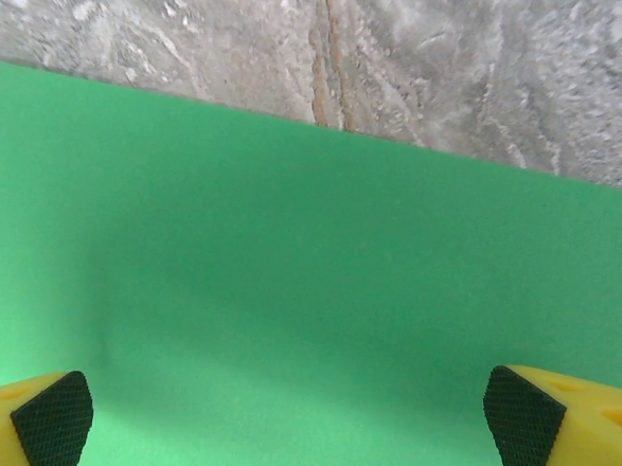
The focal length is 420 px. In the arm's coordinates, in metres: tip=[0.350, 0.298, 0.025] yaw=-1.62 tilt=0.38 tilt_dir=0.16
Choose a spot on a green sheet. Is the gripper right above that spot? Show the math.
Green sheet: pixel (286, 301)
Where the gripper would land: (291, 373)
Gap right in the picture ≈ -0.001 m
Gap up in the picture ≈ 0.018 m
Picture right, in the arm's axes = (cos(yaw), sin(yaw)) = (cos(-1.62), sin(-1.62)) = (-0.049, -0.999)
Picture up, in the arm's axes = (-sin(yaw), cos(yaw)) = (0.999, -0.049)
Move = gap right × picture right + gap up × picture up = -0.001 × (-0.049, -0.999) + 0.018 × (0.999, -0.049) = (0.018, 0.000) m
Target = tip + move = (0.350, 0.298) + (0.018, 0.000) = (0.368, 0.298) m
Distance to move = √(0.018² + 0.000²) = 0.018 m
Lined up (within 0.02 m)? 0.018 < 0.02, so yes
